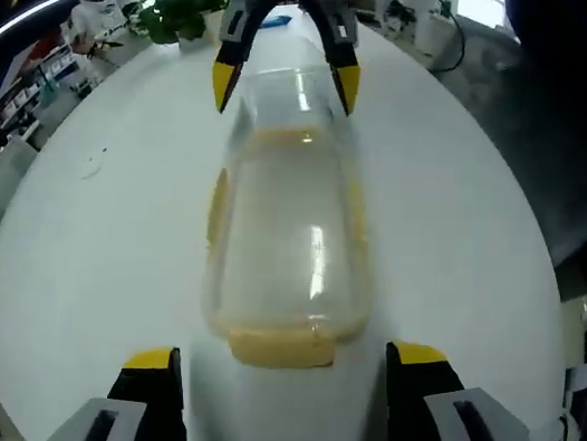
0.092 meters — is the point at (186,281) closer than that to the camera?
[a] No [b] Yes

[a] No

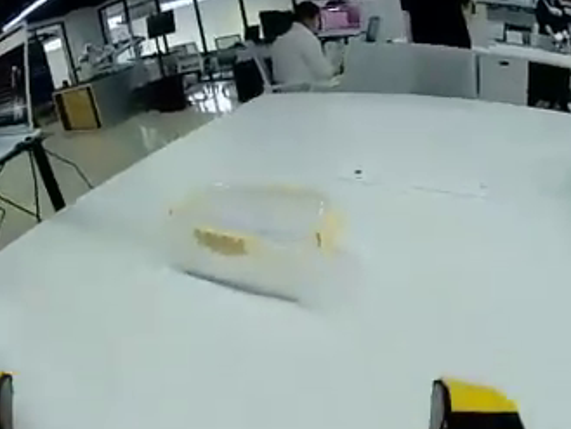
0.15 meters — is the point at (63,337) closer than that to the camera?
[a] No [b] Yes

[a] No

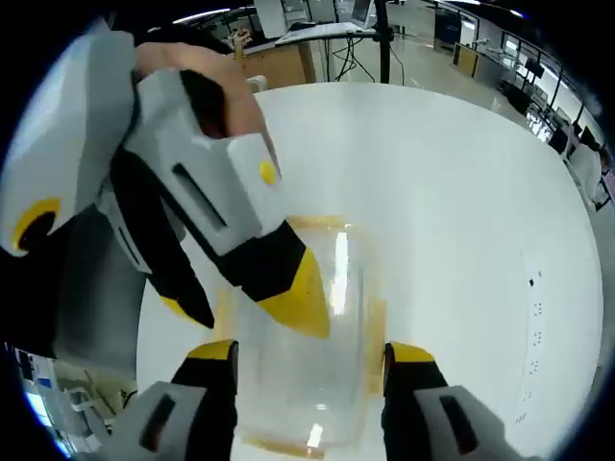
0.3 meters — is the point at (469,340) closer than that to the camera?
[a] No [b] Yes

[b] Yes

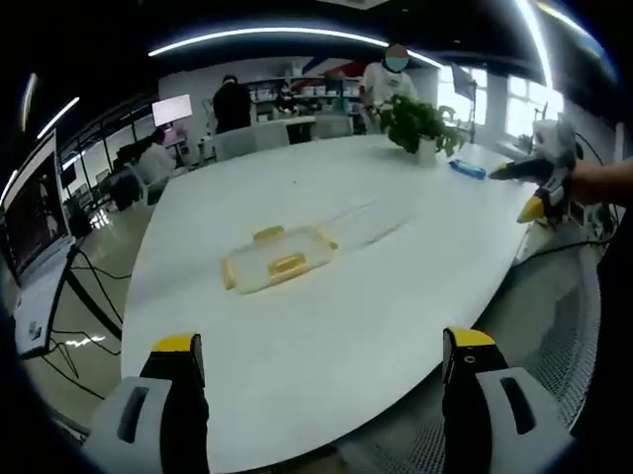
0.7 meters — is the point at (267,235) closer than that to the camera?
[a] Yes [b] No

[a] Yes

